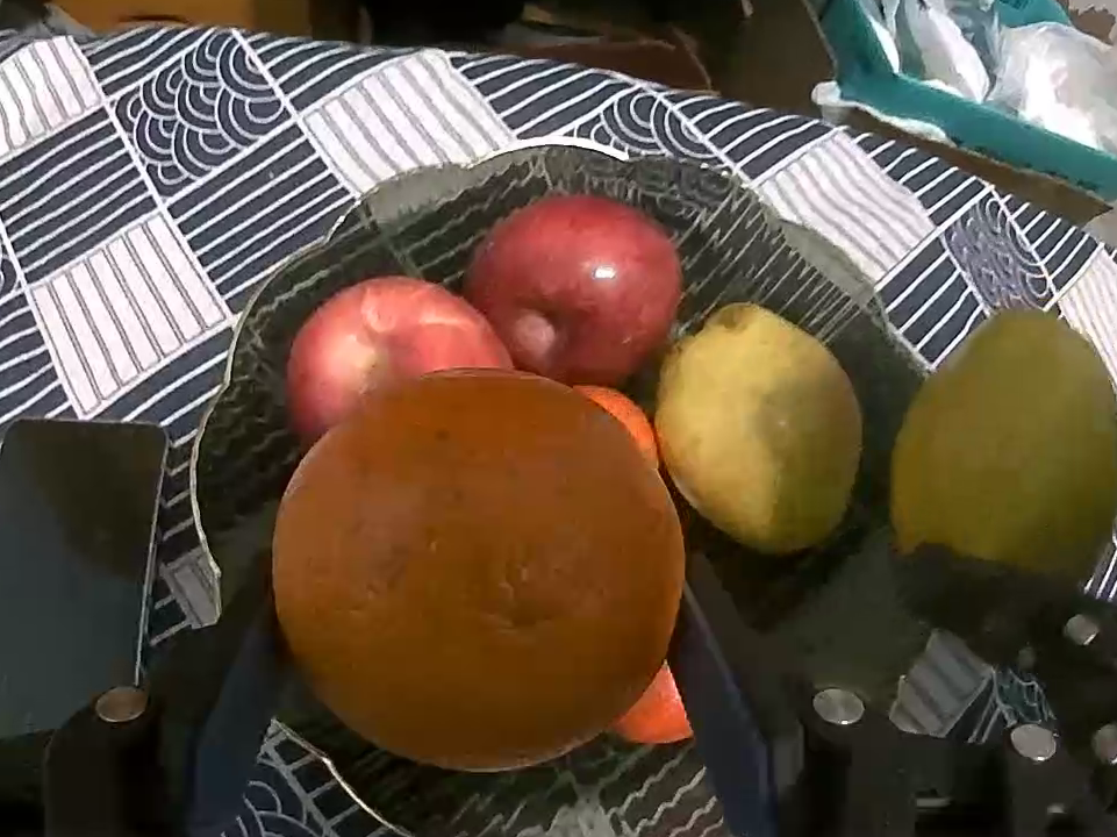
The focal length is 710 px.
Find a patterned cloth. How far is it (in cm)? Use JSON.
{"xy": [70, 221], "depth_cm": 28.2}
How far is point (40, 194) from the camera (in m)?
0.282
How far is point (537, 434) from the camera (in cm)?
9.3
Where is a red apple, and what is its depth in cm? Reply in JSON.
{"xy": [573, 279], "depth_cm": 21.9}
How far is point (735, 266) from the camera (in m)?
0.261
